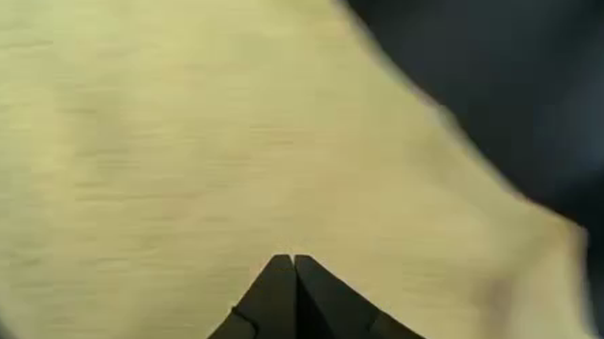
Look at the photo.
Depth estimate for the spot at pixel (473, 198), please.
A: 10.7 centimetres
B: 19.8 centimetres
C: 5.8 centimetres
B
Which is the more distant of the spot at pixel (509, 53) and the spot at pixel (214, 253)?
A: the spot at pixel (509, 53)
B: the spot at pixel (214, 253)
A
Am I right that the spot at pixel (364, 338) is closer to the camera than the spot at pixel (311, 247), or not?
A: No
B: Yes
B
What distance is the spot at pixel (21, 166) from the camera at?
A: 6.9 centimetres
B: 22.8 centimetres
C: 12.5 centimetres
C
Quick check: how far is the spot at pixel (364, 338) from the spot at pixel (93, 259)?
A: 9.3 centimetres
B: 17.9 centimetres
A
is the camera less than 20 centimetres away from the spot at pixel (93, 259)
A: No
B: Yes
B
